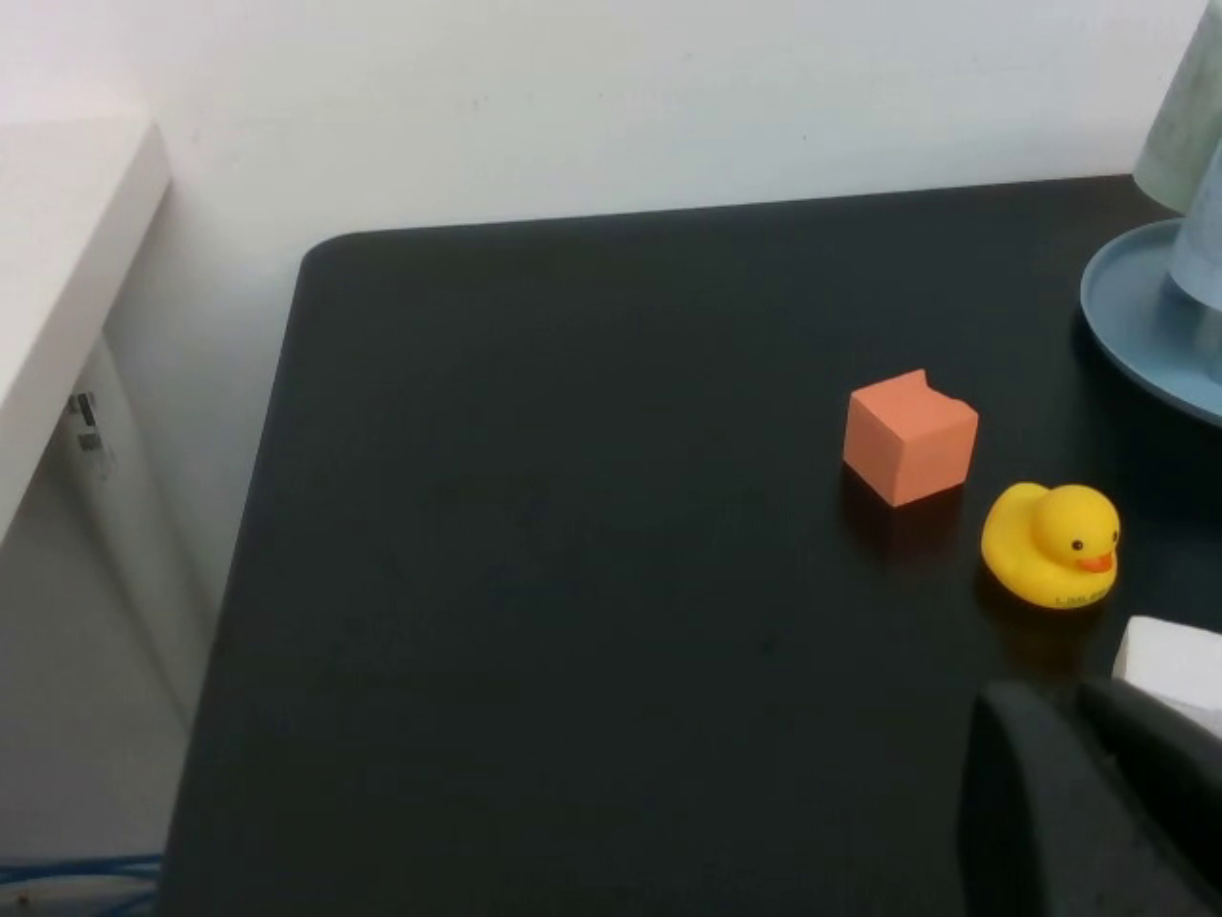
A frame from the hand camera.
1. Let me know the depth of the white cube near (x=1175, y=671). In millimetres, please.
Roughly 411 mm.
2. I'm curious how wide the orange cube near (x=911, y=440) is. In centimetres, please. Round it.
Best guess: 6 cm.
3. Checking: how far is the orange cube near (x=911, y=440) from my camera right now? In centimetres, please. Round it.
Depth: 49 cm.
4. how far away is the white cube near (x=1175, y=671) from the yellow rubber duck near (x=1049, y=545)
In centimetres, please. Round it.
roughly 6 cm
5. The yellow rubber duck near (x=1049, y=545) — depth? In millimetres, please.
About 452 mm.
